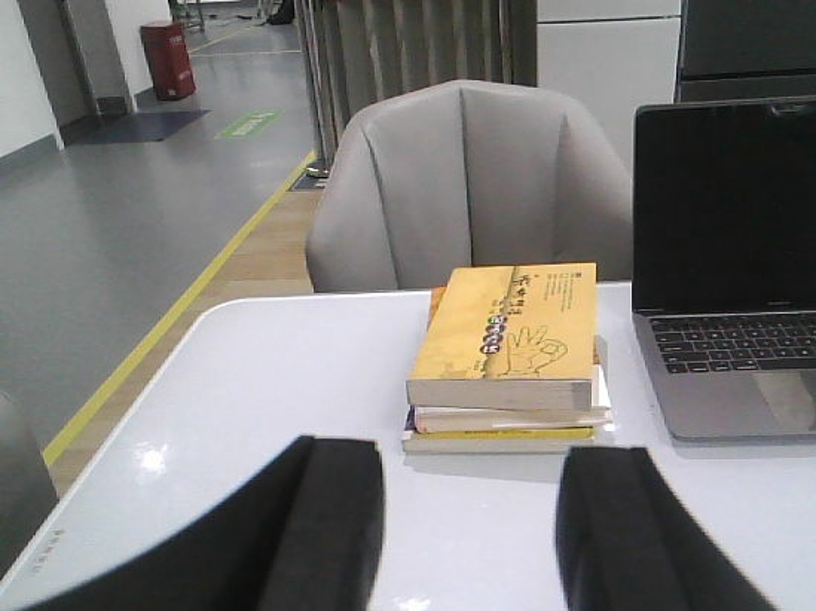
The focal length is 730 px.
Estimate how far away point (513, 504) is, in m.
0.535
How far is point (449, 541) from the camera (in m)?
0.506
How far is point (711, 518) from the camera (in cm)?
51.2
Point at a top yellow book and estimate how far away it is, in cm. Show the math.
Pixel: (510, 335)
Edges: (425, 335), (593, 335)
Size in the image = 593 - 425 = 168 px
True size: about 14.5 cm
Depth = focal length * true size / size in the image = 730 * 14.5 / 168 = 63.0 cm
